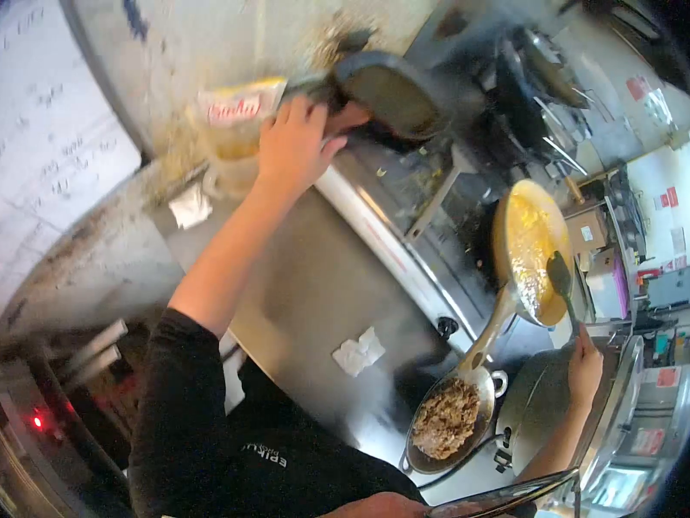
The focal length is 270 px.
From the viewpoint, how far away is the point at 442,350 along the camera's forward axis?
58.3cm

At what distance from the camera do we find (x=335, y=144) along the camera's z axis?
32.3cm

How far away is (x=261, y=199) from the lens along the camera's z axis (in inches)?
10.81

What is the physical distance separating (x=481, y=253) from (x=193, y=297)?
0.519 metres

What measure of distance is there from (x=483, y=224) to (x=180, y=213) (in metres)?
0.626

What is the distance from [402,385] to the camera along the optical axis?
21.48 inches

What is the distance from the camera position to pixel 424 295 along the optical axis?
499mm

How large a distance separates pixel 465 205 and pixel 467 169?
8.7 centimetres

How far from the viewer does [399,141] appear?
0.491 m

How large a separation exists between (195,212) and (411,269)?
0.419 metres

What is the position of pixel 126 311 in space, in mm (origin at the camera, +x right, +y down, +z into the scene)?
(-751, 190, 676)

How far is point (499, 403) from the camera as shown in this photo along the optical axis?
596 mm

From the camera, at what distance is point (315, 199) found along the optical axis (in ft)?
1.867

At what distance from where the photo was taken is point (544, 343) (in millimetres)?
714

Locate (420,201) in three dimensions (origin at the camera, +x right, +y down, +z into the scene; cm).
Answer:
(14.2, -10.6, 47.4)

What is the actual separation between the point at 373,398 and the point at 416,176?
478 millimetres

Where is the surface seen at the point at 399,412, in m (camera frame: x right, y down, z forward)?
(0.129, 0.346, 0.519)
